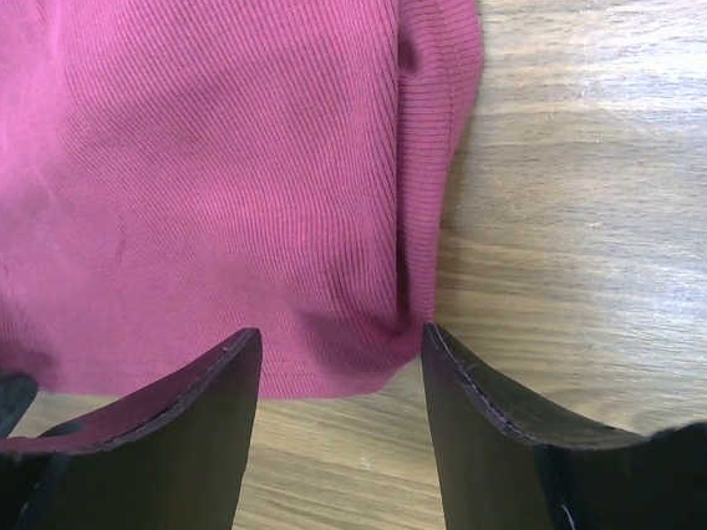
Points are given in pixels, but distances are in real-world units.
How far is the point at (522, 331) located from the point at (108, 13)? 15.5 cm
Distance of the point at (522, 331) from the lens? 15.5 cm
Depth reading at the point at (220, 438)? 10.5 cm
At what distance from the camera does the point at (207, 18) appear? 13.4 cm
